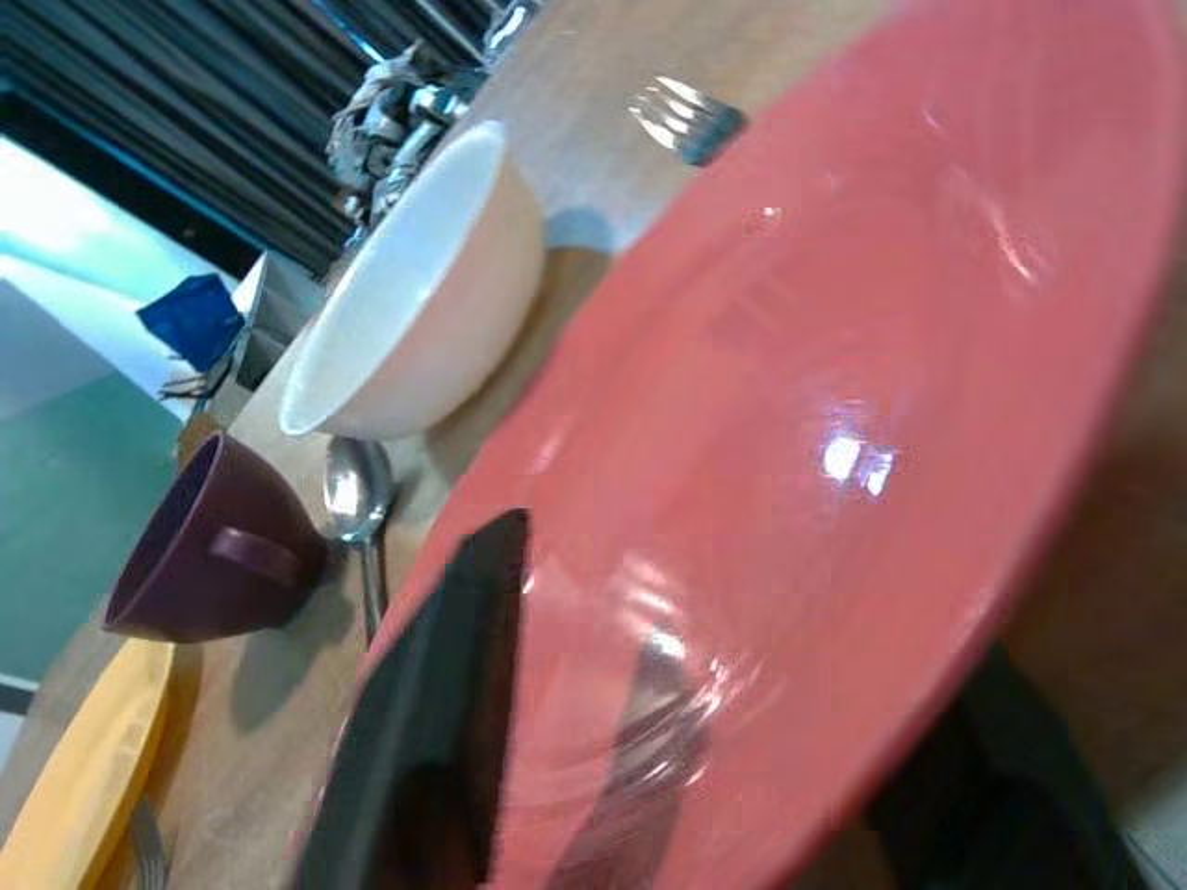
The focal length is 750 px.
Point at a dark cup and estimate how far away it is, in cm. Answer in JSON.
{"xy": [229, 557], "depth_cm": 28.0}
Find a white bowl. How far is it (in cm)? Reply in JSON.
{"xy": [427, 310], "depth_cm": 23.9}
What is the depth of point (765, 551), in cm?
13.0
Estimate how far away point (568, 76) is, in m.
0.421
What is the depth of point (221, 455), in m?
0.287
